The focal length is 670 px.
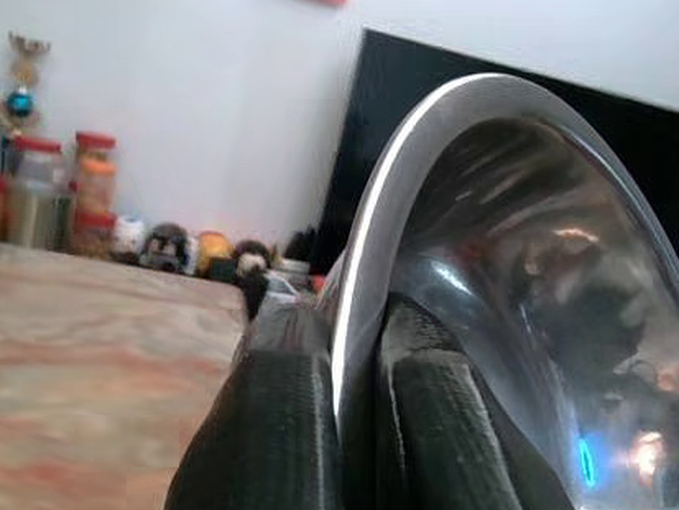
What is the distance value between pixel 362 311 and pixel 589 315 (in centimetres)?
14.5

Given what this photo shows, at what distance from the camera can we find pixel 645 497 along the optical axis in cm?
20.7

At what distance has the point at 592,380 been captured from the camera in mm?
211

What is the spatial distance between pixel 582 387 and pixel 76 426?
1.438 feet

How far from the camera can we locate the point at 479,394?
0.229ft

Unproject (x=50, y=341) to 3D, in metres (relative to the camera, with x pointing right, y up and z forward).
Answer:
(-0.307, -0.092, 0.685)

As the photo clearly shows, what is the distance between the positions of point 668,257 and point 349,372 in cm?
16.0

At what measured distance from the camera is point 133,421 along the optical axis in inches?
21.93

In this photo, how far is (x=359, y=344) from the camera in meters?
0.08

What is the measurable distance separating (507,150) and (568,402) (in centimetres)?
9.4

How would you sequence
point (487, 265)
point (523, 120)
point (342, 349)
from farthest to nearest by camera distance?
point (487, 265)
point (523, 120)
point (342, 349)

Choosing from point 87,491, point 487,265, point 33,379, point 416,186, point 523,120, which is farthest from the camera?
point 33,379

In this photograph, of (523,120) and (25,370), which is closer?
(523,120)

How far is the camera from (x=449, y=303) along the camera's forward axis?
6.95 inches

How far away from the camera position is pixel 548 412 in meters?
0.20

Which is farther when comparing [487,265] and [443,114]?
[487,265]

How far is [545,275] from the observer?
0.20 m

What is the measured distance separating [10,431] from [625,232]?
0.47 meters

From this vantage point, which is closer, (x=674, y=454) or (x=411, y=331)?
(x=411, y=331)

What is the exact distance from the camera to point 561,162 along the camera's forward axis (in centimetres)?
17.2

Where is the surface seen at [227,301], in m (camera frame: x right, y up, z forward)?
(-0.165, -0.069, 0.976)

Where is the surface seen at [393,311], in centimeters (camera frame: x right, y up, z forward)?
(0.7, -0.7, 8.8)

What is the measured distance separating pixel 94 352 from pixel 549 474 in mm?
682
